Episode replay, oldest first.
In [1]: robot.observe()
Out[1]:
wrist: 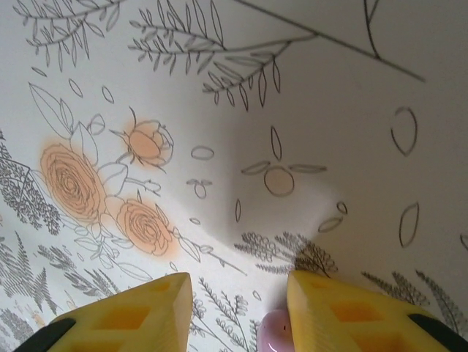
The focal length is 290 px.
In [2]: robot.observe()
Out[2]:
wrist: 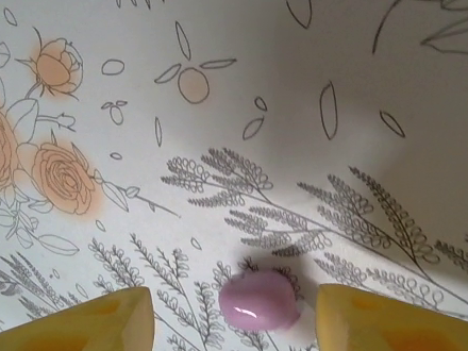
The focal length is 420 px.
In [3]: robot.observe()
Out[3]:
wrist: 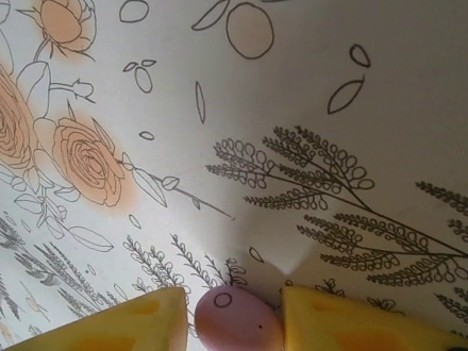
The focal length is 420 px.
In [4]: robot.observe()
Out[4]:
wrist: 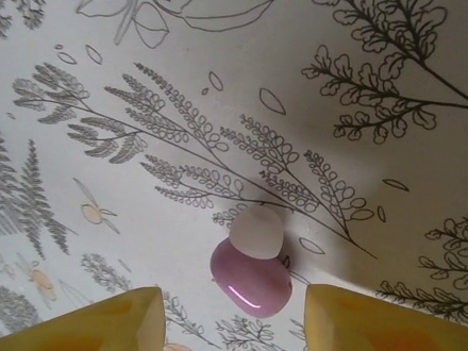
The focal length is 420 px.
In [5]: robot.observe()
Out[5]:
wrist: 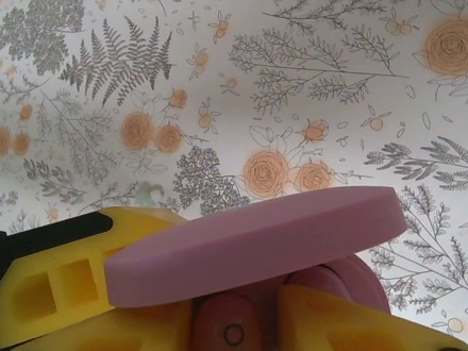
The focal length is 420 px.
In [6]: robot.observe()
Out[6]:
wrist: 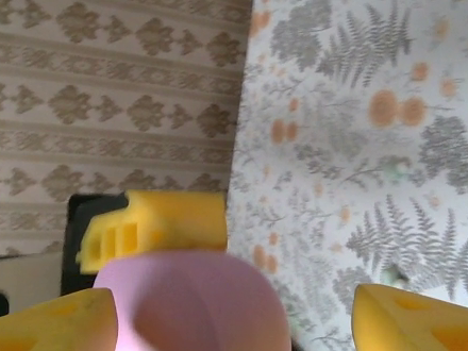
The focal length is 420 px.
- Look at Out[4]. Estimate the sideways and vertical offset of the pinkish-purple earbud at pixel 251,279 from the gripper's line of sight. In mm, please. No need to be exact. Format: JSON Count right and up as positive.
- {"right_mm": 4, "up_mm": 3}
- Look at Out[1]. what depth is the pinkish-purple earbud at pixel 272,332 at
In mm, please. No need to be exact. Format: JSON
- {"result_mm": 101}
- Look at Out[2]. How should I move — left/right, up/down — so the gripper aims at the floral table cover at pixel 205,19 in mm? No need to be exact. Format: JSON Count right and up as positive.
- {"right_mm": -7, "up_mm": 57}
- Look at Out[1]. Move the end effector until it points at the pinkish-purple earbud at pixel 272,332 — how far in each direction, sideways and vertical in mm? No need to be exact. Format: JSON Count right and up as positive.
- {"right_mm": 12, "up_mm": -21}
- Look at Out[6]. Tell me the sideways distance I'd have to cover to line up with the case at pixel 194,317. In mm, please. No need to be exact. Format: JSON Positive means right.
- {"right_mm": -8}
